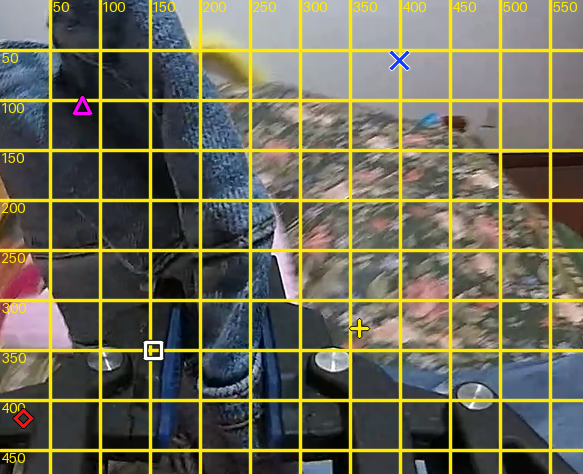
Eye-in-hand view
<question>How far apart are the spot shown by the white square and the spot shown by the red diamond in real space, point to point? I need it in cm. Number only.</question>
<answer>2.8</answer>
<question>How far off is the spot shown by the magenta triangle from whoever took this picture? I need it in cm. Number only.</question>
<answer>9.6</answer>
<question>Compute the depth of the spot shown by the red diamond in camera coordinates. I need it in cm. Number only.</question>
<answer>6.8</answer>
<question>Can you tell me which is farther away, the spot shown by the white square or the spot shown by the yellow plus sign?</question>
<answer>spot shown by the yellow plus sign</answer>
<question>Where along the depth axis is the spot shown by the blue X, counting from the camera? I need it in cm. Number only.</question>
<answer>169.5</answer>
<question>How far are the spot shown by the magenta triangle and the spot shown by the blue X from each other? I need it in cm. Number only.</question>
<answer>179.0</answer>
